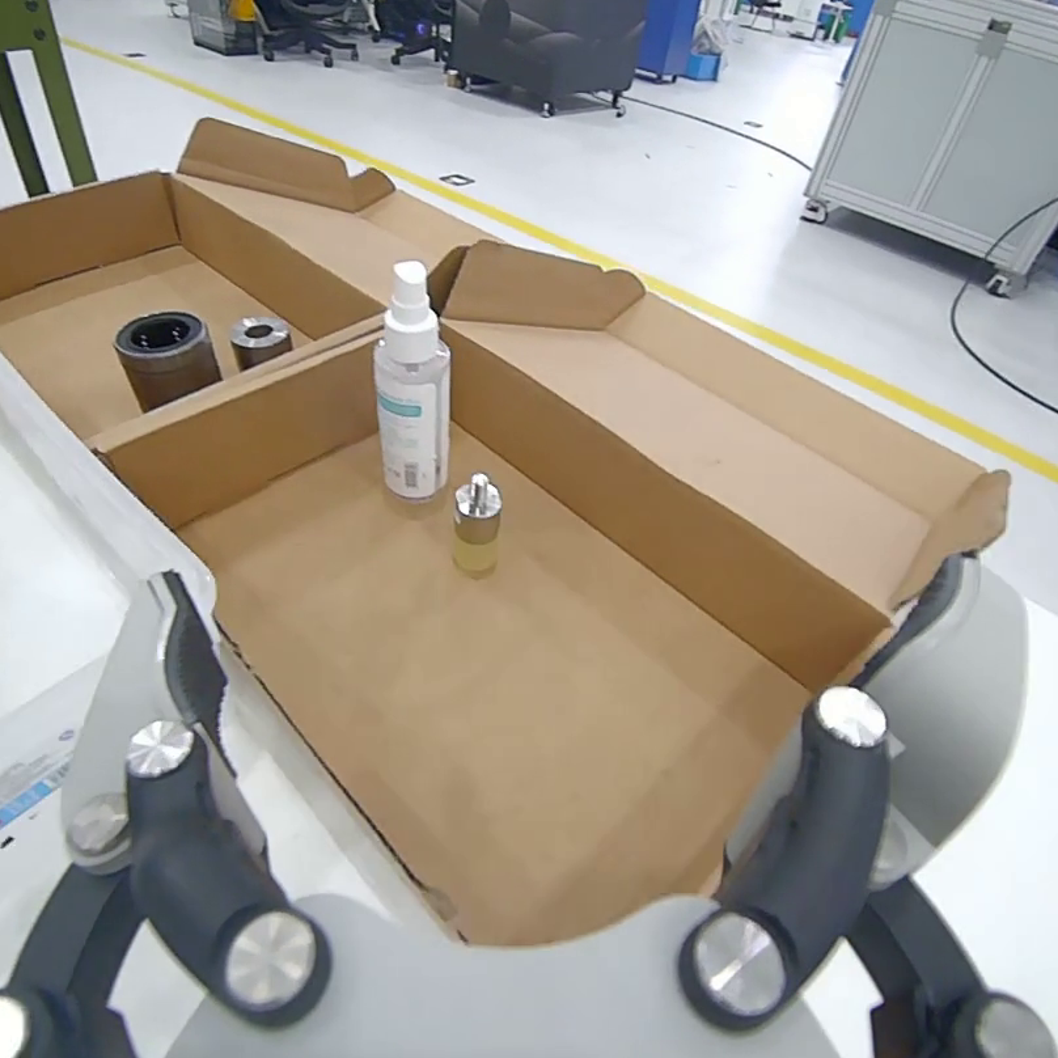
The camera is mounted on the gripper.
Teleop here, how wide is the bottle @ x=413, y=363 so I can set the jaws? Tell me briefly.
Approximately 0.04 m.
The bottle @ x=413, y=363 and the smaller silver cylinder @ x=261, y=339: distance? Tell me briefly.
I get 0.15 m.
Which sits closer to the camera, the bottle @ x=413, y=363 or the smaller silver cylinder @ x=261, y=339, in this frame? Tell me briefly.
Looks like the bottle.
